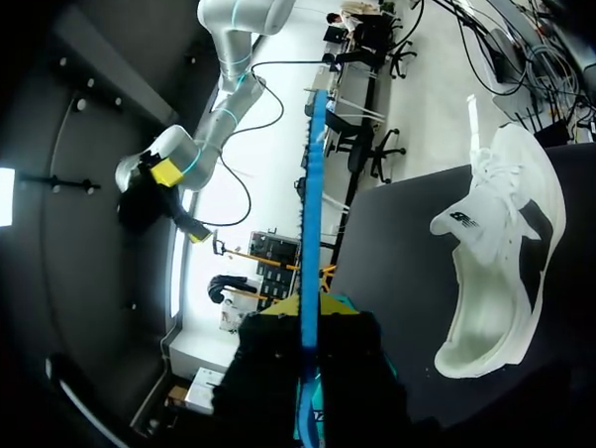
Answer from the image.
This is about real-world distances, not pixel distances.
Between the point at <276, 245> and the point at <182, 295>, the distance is 2.19 metres.
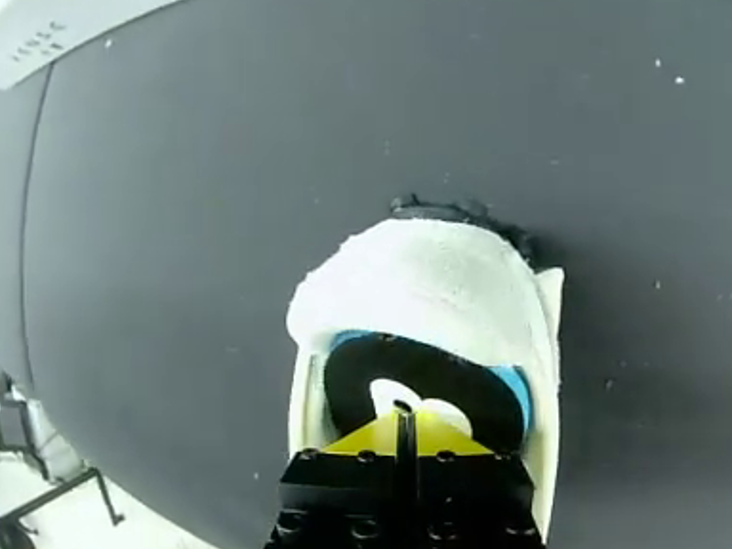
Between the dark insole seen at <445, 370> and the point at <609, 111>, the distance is 0.14 metres.
